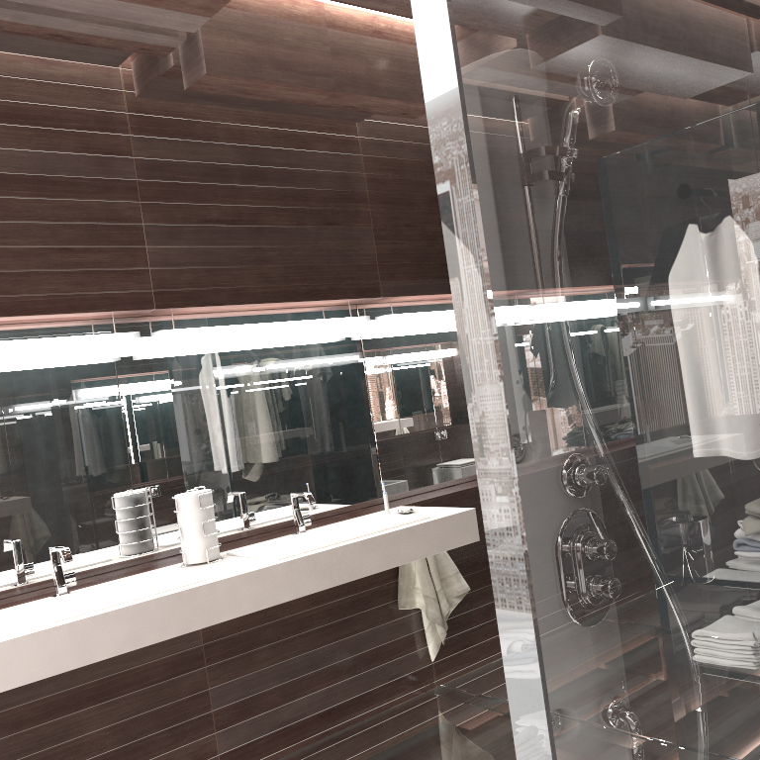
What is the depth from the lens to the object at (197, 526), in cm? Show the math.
Edge pixels: (194, 487), (204, 563)
True size across the view ≈ 26.9 cm
Size in the image = √((204 − 194)² + (563 − 487)²) = 77 px
Focal length ≈ 880 px
Depth = focal length × true size / size in the image = 880 × 26.9 / 77 = 307.4 cm
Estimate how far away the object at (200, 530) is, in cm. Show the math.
Edge pixels: (194, 487), (204, 563)
True size across the view ≈ 27.1 cm
Size in the image = √((204 − 194)² + (563 − 487)²) = 77 px
Depth = focal length × true size / size in the image = 880 × 27.1 / 77 = 309.7 cm
